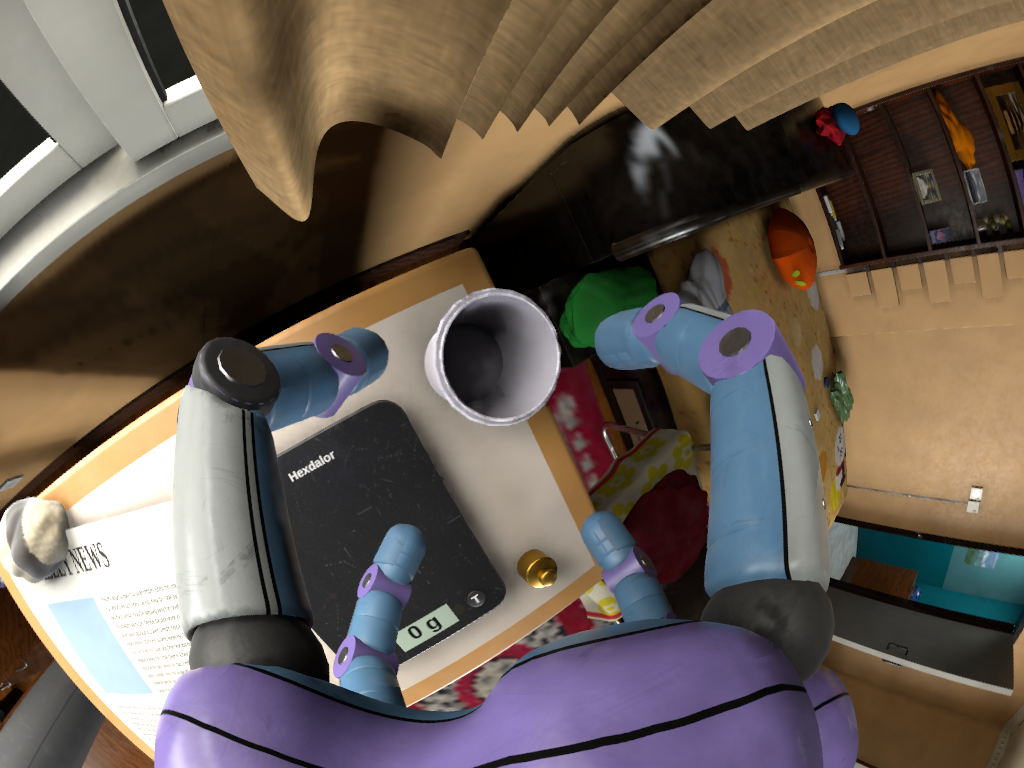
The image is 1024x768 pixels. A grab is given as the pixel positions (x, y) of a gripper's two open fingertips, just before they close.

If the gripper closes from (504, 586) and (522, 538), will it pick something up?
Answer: No

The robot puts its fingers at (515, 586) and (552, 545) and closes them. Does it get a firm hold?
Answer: Yes

